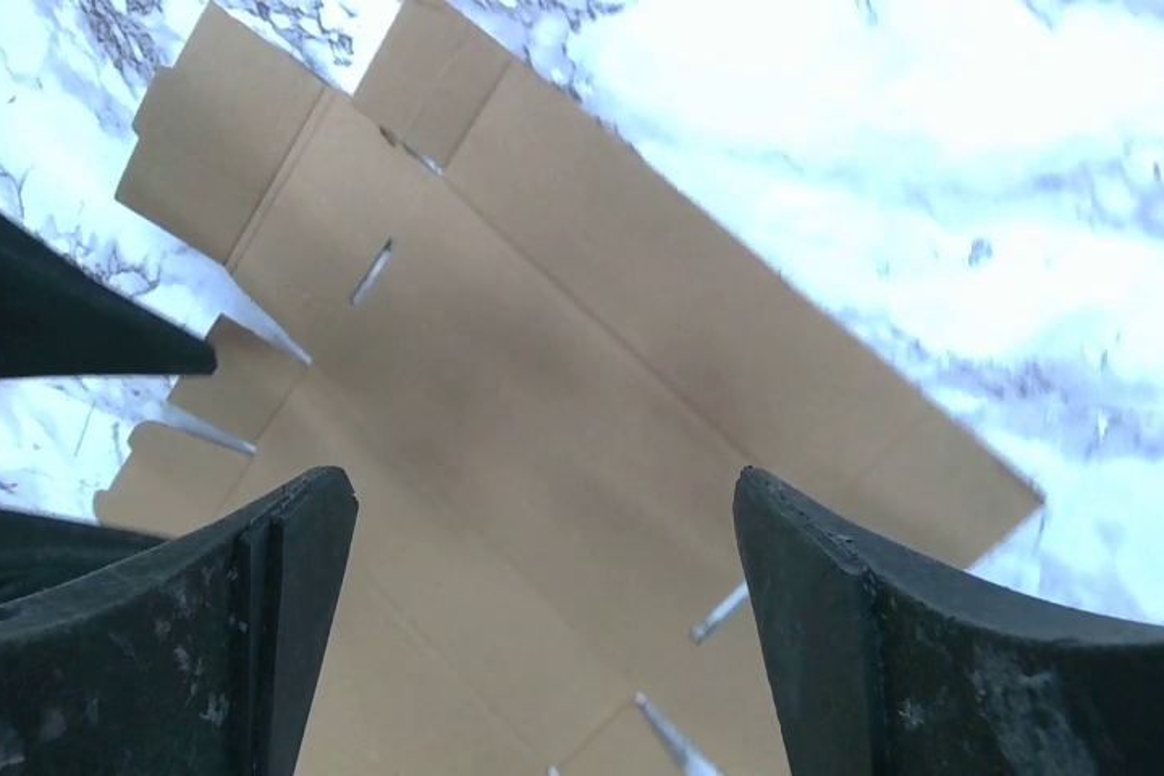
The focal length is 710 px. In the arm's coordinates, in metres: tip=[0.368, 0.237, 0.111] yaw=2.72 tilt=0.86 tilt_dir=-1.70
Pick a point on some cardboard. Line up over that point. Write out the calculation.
Cardboard: pixel (573, 359)
Spot straight below the gripper: (643, 431)
Error right in the image ≈ -0.024 m
Error up in the image ≈ 0.024 m
Image right, in the arm's axes = (cos(yaw), sin(yaw)) = (cos(2.72), sin(2.72)) = (-0.912, 0.409)
Image up, in the arm's axes = (-sin(yaw), cos(yaw)) = (-0.409, -0.912)
Move = error right · image right + error up · image up = -0.024 · (-0.912, 0.409) + 0.024 · (-0.409, -0.912) = (0.012, -0.032) m
Goal = tip + move = (0.368, 0.237) + (0.012, -0.032) = (0.380, 0.205) m
Distance to move = √(0.012² + (-0.032)²) = 0.034 m
Lined up before the move (within 0.02 m)? 0.034 ≥ 0.02, so no
